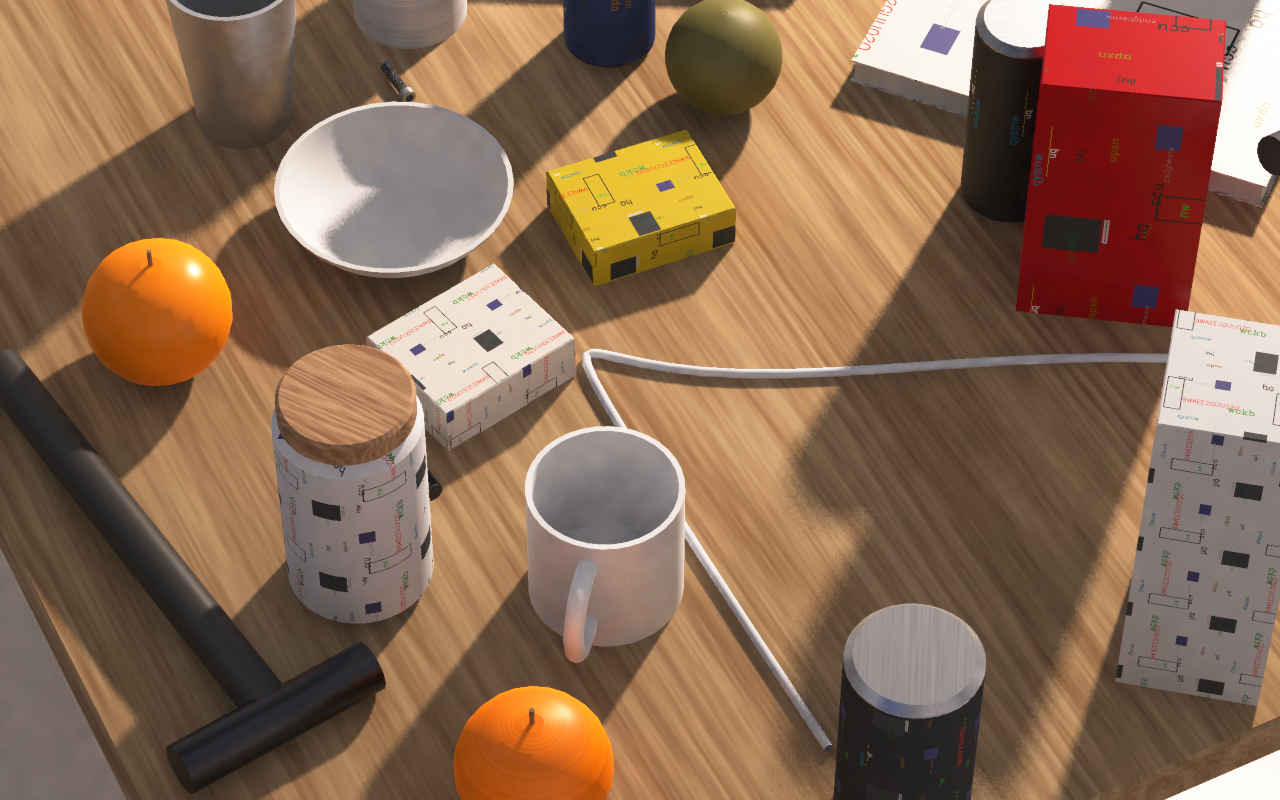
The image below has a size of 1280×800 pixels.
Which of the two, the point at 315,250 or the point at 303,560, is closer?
the point at 303,560

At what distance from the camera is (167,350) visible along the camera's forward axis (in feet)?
6.384

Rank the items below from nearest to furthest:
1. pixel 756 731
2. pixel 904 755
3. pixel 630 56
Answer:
pixel 904 755
pixel 756 731
pixel 630 56

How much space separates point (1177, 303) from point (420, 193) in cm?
42.3

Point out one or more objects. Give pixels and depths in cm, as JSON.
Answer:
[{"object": "box", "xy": [640, 207], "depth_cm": 204.1}]

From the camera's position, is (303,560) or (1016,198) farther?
(1016,198)

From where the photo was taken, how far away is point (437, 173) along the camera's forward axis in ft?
6.851

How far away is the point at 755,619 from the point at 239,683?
263 millimetres

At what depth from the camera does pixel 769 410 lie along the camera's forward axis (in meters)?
1.981

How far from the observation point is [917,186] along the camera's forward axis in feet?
6.859

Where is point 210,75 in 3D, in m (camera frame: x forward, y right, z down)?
(2.061, -0.237, -0.179)

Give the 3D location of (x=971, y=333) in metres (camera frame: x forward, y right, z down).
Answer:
(2.017, 0.179, -0.036)

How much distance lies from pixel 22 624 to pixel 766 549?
1263 millimetres

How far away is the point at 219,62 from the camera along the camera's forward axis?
2.049m

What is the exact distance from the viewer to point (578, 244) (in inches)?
80.41

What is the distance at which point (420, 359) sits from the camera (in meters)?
1.964

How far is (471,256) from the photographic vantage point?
80.90 inches

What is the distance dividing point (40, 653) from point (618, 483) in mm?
1230
